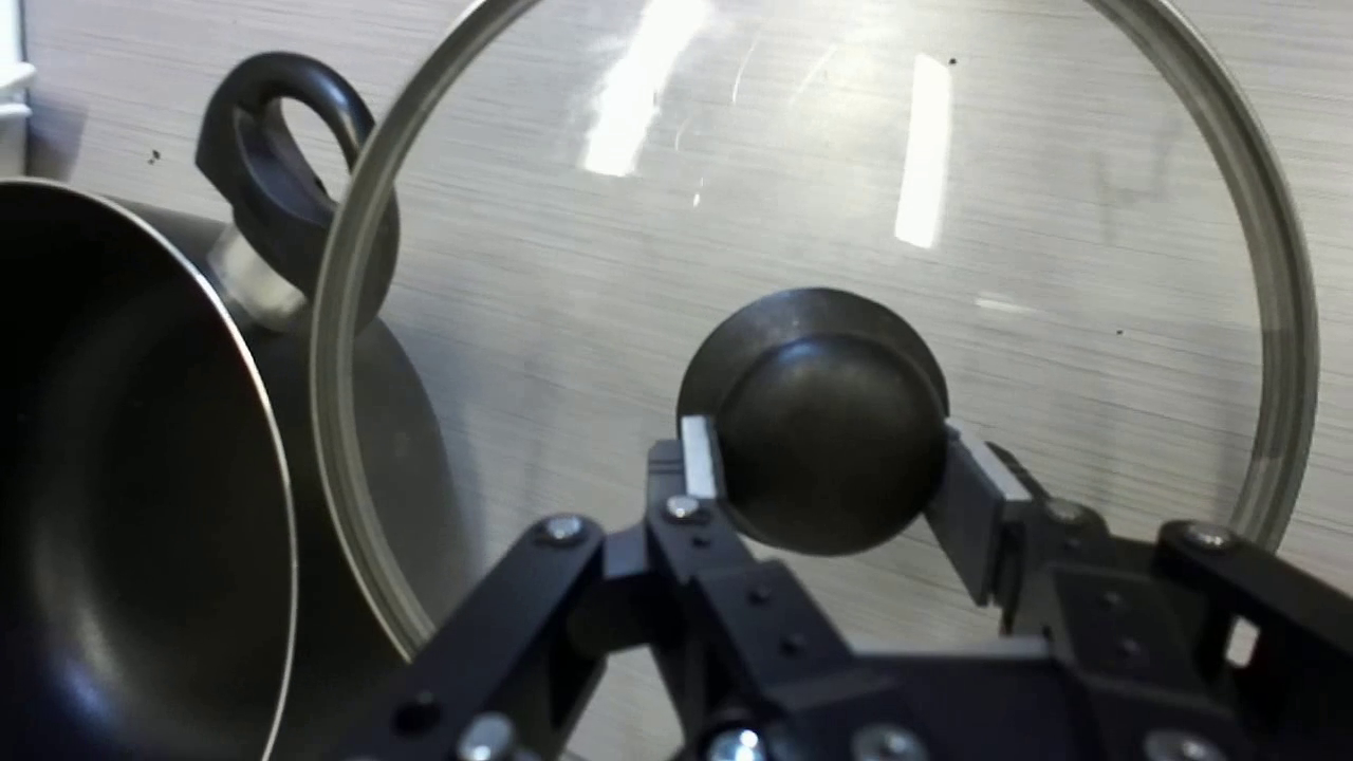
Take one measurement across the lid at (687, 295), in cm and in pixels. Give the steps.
Actual span ≈ 23.0 cm
Opposite edges: (316, 341), (1296, 222)
Apparent span = √((1296 - 316)² + (341 - 222)²) = 987 px
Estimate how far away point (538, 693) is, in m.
0.095
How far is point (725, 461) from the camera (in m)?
0.154
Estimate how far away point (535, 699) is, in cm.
9.5
